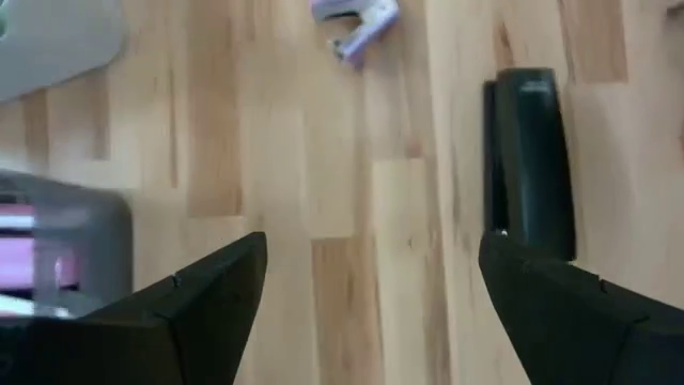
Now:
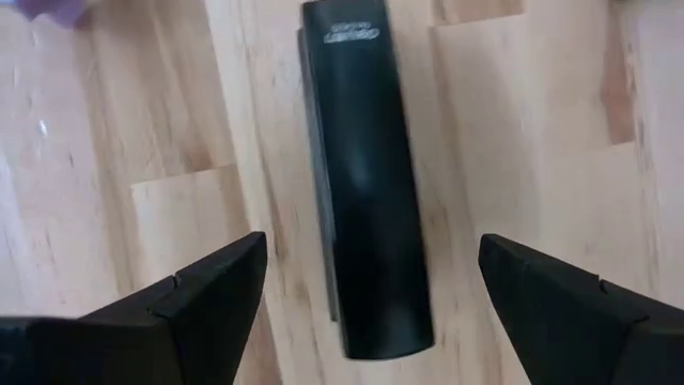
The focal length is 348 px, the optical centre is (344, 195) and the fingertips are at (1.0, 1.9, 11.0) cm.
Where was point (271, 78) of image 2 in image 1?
[463, 108]
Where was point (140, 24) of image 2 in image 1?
[390, 69]
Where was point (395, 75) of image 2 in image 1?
[560, 115]
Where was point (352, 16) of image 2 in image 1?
[535, 77]
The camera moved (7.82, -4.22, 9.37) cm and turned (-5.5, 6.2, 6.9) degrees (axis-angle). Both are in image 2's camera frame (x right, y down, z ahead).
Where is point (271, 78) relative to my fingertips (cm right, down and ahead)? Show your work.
In image 1: (463, 108)
Lens distortion: small
Without the rotation = (463, 108) rotated by (5.5, -6.2, -6.9) degrees = (412, 63)
Disparity in x = 412 - 271 = 141 px
Pixels from centre = 412 - 344 = 68 px
Depth = (focal length * move right - pixels from centre * move ahead) / disparity = (348 * 7.82 - 68 * 9.37) / 141 = (2721.36 - 637.16) / 141 = 2084.2 / 141 = 14.8 cm
Right of the camera = (x - centre x) * depth / focal length = (271 - 344) * 14.8 / 348 = -3.1 cm
Down from the camera = (y - centre y) * depth / focal length = (78 - 195) * 14.8 / 348 = -5.0 cm
From the fingertips = (right, down, depth) - fingertips = (-3.1, -5.0, 14.8) - (1.0, 1.9, 11.0) = (-4.1, -6.9, 3.8) cm
If I closed now, would that point be between the fingertips? no
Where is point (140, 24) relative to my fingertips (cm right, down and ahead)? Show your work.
In image 1: (390, 69)
Lens distortion: small
Without the rotation = (390, 69) rotated by (5.5, -6.2, -6.9) degrees = (335, 28)
Disparity in x = 335 - 140 = 195 px
Pixels from centre = 335 - 344 = -9 px
Depth = (focal length * move right - pixels from centre * move ahead) / disparity = (348 * 7.82 - (-9) * 9.37) / 195 = (2721.36 - (-84.33)) / 195 = 2805.69 / 195 = 14.4 cm
Right of the camera ~ -8.6 cm
Down from the camera ~ -7.2 cm
From the fingertips = (right, down, depth) - fingertips = (-8.6, -7.2, 14.4) - (1.0, 1.9, 11.0) = (-9.6, -9.1, 3.4) cm
If I closed now, would that point be between the fingertips? no
